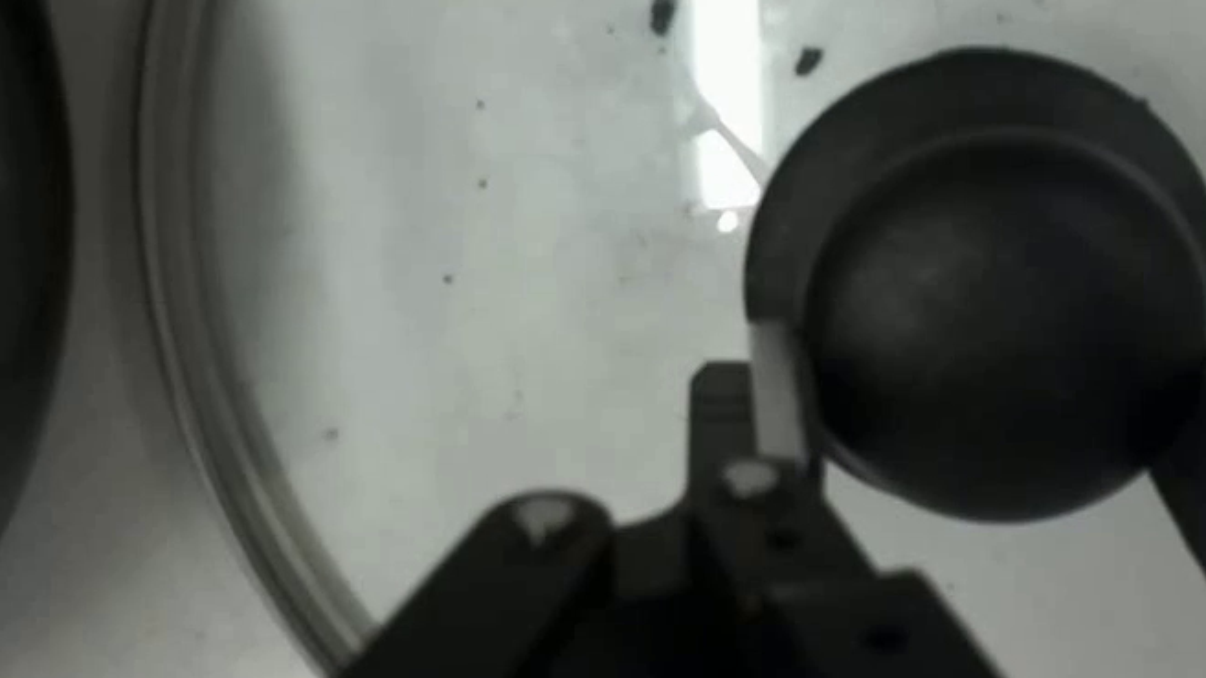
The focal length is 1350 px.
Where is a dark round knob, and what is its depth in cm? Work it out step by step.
Location: (990, 232)
Edges: (877, 81), (1117, 486)
Span in pixels = sqrt((1117 - 877)^2 + (486 - 81)^2) = 471 px
True span: about 5.7 cm
Depth = focal length * true span / span in pixels = 1350 * 5.7 / 471 = 16.3 cm
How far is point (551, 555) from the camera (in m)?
0.114
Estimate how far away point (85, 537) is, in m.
0.238
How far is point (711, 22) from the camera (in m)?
0.204
